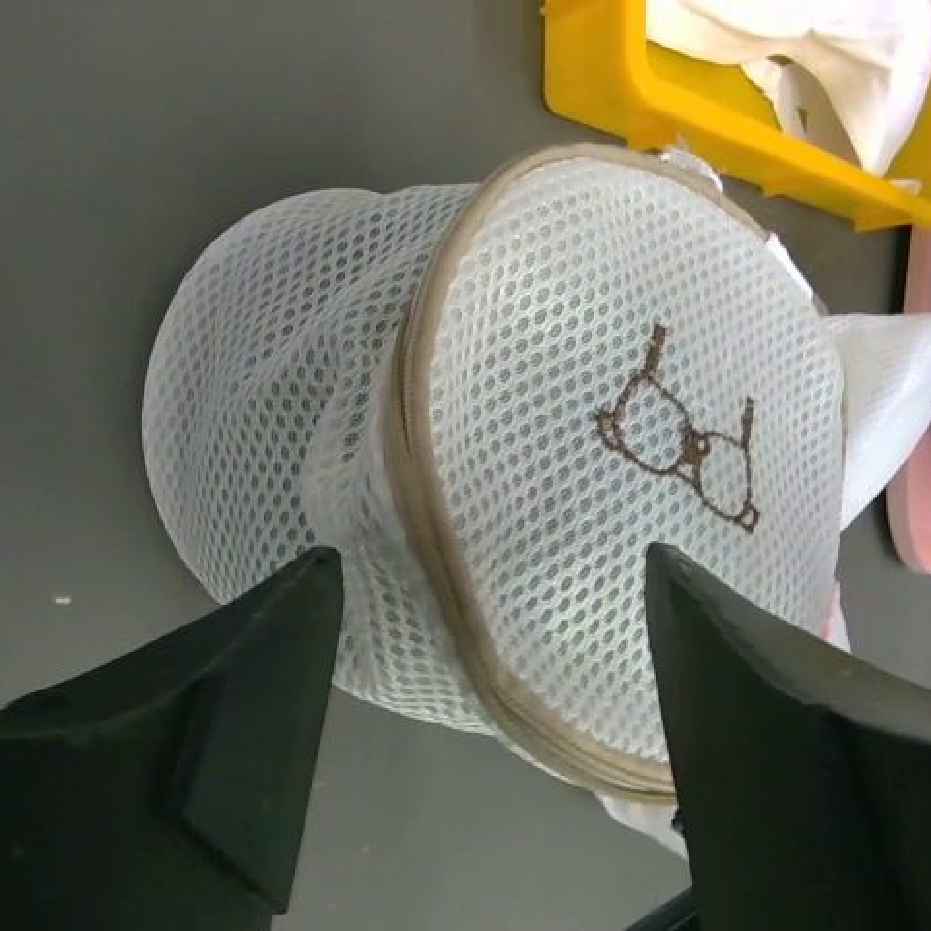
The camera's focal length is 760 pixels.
Query: Is a small leftward camera yaw a good way to centre the yellow bin near (615, 82)?
Result: No
Query: For someone facing the lens head-on, which arm, right or left, could reach the yellow bin near (615, 82) without crossing their body?
Result: Left
